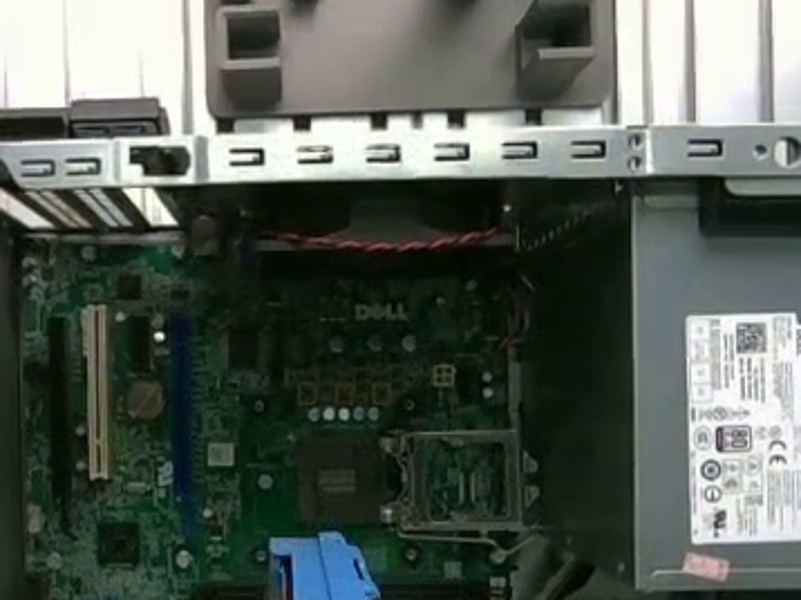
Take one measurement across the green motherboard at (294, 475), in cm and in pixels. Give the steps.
True size ≈ 24.2 cm
Endpoints: (27, 475), (520, 475)
Apparent size = 520 − 27 = 493 px
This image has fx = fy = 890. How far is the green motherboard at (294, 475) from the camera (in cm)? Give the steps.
Depth = focal length × true size / apparent size = 890 × 24.2 / 493 = 43.7 cm
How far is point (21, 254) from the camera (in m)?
0.442
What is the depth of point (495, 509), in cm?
43.4
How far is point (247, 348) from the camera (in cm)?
44.1
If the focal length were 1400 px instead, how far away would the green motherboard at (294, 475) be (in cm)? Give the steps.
Depth = focal length × true size / apparent size = 1400 × 24.2 / 493 = 68.7 cm
